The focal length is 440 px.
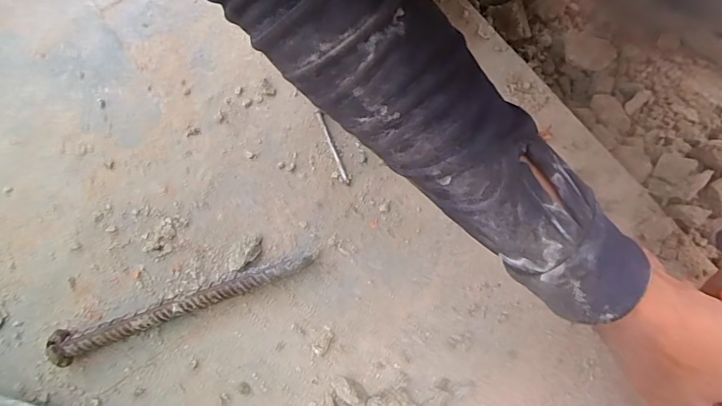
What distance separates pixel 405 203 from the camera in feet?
1.219

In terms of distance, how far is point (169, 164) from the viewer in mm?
378

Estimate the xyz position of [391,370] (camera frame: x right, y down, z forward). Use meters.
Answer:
(0.023, 0.127, 0.335)

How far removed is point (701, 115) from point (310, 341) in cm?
42.8

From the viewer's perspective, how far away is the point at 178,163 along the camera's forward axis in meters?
0.378

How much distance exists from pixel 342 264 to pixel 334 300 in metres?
0.030

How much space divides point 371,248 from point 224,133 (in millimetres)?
164

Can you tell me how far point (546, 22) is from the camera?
0.480 m

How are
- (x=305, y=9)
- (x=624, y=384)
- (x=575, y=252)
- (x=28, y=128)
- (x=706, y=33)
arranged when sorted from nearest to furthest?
(x=305, y=9)
(x=575, y=252)
(x=624, y=384)
(x=28, y=128)
(x=706, y=33)

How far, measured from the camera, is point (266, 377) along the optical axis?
334 mm

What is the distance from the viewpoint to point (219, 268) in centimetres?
35.5

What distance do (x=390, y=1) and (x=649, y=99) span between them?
0.369 metres

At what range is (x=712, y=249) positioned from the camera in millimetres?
370

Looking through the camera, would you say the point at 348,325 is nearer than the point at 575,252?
No

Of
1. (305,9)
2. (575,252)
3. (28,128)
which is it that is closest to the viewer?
(305,9)

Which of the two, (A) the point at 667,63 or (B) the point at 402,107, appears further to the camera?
(A) the point at 667,63

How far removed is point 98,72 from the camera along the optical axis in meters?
0.401

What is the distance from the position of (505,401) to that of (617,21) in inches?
16.14

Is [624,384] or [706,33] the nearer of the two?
[624,384]

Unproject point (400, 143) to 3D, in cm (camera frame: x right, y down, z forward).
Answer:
(1.8, -2.7, 20.3)

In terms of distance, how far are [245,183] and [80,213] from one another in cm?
13.6

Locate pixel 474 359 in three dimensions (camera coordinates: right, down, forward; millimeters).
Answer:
(87, 120, 339)

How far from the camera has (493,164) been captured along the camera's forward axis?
0.653 feet
